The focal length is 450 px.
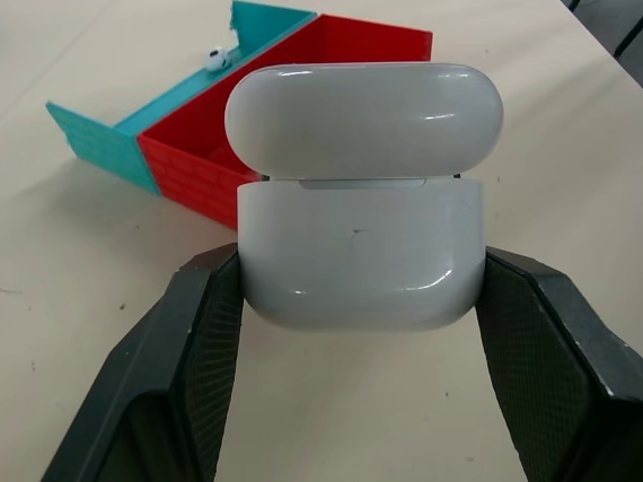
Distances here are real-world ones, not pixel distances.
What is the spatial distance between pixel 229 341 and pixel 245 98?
0.047 m

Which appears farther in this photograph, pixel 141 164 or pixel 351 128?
pixel 141 164

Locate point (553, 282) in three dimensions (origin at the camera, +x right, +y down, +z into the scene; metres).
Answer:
(0.039, 0.007, 0.072)

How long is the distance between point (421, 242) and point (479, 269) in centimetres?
1.4

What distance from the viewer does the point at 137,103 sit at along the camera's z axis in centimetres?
30.3

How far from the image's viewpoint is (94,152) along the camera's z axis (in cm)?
25.5

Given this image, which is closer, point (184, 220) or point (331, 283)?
point (331, 283)

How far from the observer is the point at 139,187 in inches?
9.83

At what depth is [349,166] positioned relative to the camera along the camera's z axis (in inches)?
3.29

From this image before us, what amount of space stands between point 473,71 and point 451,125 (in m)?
0.013

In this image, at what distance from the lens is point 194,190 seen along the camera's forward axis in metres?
0.207

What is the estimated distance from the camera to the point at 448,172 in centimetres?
8.5

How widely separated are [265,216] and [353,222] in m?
0.018

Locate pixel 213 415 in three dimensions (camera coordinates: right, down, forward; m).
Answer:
(-0.018, 0.029, 0.074)

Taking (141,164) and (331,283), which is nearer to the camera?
(331,283)

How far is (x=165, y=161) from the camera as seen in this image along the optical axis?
20.7 cm

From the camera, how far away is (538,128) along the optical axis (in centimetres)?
25.3

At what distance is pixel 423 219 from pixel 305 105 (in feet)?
0.104

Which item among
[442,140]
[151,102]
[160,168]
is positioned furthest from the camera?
[151,102]

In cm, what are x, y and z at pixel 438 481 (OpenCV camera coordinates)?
(3.2, 6.7, 12.1)

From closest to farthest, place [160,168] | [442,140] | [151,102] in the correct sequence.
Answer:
[442,140], [160,168], [151,102]

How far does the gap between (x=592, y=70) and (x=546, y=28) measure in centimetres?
7.6

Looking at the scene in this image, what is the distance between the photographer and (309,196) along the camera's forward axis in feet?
0.284
